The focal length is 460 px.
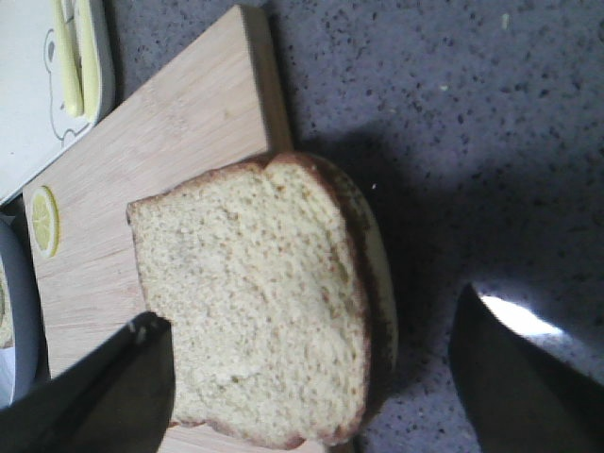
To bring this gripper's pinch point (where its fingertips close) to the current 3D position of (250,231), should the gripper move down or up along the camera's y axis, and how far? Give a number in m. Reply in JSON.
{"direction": "up", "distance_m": 0.026}

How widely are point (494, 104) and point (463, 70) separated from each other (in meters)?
0.016

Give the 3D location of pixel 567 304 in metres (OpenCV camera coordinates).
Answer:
(0.078, 0.026, 0.136)

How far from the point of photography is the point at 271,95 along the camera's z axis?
0.659 ft

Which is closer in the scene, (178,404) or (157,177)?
(178,404)

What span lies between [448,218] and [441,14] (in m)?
0.068

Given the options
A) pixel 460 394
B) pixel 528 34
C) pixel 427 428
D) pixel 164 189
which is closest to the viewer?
pixel 460 394

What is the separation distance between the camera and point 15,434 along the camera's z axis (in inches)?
2.60

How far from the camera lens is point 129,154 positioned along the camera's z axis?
28.0 cm

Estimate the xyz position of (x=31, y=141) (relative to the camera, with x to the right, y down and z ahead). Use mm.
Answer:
(-250, -70, 439)

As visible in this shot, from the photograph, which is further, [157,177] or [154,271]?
[157,177]

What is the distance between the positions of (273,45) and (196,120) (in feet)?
0.170

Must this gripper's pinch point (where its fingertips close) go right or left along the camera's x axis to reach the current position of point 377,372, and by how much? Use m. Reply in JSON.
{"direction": "right", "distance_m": 0.022}

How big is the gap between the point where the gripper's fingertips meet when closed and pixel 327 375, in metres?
0.047

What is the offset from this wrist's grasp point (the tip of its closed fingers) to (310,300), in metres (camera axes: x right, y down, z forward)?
(0.001, -0.003, 0.043)

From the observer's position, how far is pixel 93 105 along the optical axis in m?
0.318

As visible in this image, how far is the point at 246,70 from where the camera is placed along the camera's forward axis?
0.658 feet

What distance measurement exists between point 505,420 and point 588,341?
0.204ft

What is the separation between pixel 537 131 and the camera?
0.454 ft

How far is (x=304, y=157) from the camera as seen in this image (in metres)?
0.159

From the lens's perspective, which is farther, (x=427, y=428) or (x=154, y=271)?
(x=154, y=271)

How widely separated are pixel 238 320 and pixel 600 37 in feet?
0.499

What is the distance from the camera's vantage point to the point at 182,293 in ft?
0.710

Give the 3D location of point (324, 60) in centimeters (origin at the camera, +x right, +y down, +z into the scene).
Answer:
(1.0, -6.4, 19.3)

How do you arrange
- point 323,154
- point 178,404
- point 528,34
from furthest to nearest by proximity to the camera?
point 178,404 > point 323,154 > point 528,34

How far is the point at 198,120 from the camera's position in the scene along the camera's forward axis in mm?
228

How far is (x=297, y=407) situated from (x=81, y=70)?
0.298 m
